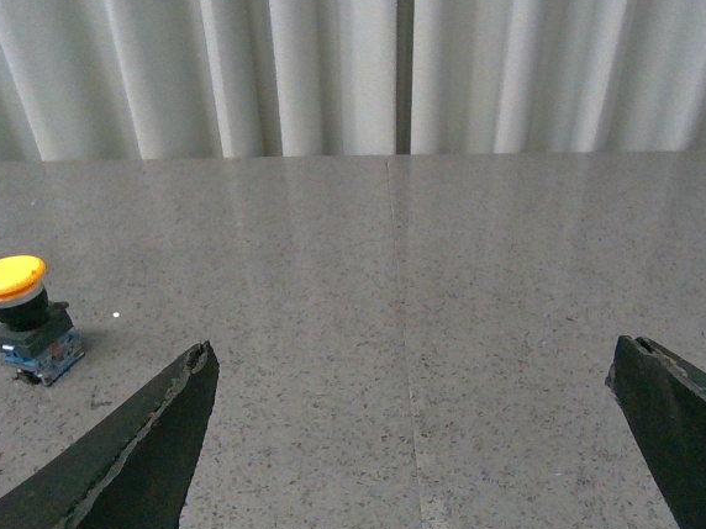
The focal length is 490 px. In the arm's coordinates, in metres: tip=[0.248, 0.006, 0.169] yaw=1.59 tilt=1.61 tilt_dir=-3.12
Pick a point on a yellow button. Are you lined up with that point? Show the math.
Yellow button: pixel (5, 279)
Going straight down, the gripper lands: below the image
Gap right in the image ≈ -0.214 m
Gap up in the image ≈ 0.158 m
Image right, in the arm's axes = (cos(yaw), sin(yaw)) = (cos(1.59), sin(1.59)) = (-0.019, 1.000)
Image up, in the arm's axes = (-sin(yaw), cos(yaw)) = (-1.000, -0.019)
Move = gap right × image right + gap up × image up = -0.214 × (-0.019, 1.000) + 0.158 × (-1.000, -0.019) = (-0.154, -0.217) m
Target = tip + move = (0.248, 0.006) + (-0.154, -0.217) = (0.094, -0.211) m
Length of the move = √((-0.154)² + (-0.217)²) = 0.266 m
Lined up (within 0.02 m)? 0.266 ≥ 0.02, so no
